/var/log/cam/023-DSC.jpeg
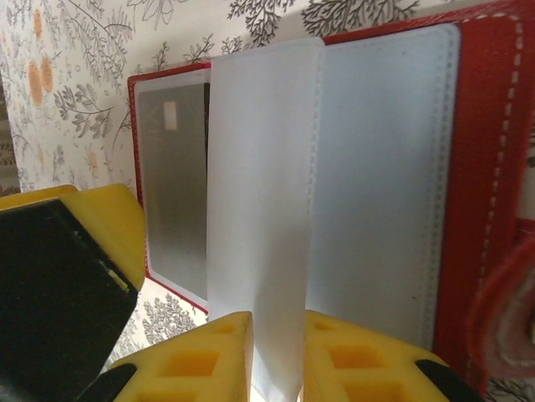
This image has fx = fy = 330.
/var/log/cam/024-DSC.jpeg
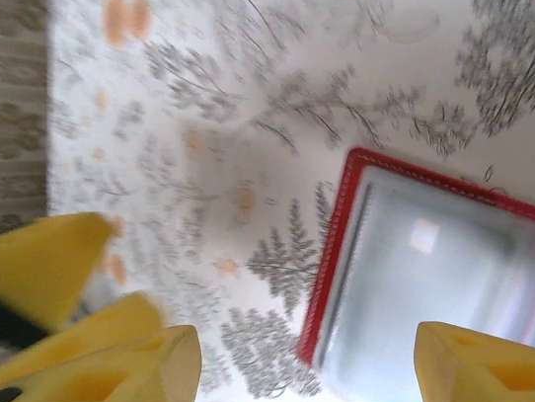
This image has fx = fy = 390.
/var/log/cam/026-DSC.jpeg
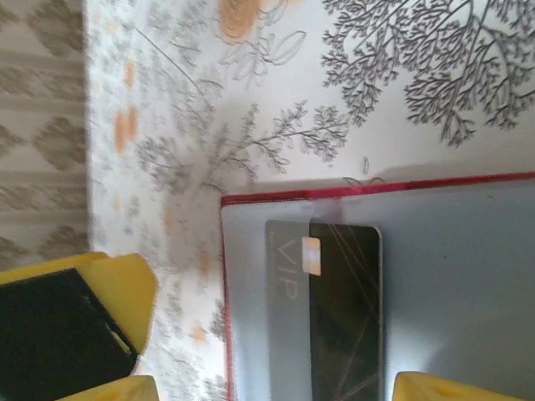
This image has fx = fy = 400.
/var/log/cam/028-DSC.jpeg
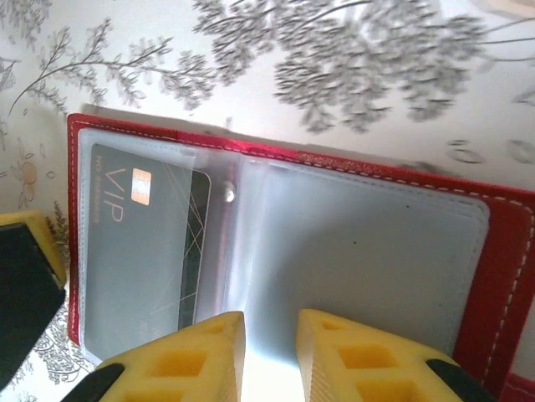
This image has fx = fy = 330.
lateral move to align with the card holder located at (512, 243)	5.0cm right.
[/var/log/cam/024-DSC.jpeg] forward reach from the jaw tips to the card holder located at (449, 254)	4.6cm.
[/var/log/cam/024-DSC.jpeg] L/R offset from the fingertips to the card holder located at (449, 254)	5.2cm right.
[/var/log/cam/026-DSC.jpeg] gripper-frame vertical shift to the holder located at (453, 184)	4.3cm up.
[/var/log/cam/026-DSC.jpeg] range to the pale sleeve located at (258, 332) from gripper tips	6.8cm.
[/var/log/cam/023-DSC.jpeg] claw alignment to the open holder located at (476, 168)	4.1cm right, then 5.0cm up.
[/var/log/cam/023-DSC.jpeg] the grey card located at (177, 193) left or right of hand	Left.
